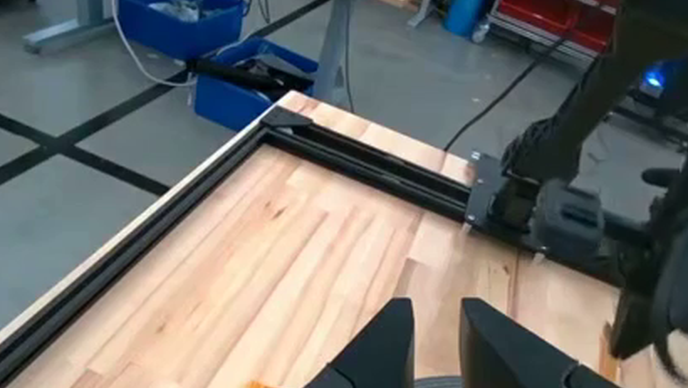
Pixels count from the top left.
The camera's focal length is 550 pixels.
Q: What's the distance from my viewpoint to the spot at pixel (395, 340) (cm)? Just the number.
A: 8.3
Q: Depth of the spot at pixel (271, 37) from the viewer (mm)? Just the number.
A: 3328
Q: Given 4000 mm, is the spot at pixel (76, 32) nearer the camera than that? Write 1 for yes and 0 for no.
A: 1
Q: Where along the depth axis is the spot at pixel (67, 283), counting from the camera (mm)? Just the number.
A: 495
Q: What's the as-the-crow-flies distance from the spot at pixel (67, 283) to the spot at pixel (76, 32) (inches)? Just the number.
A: 99.5
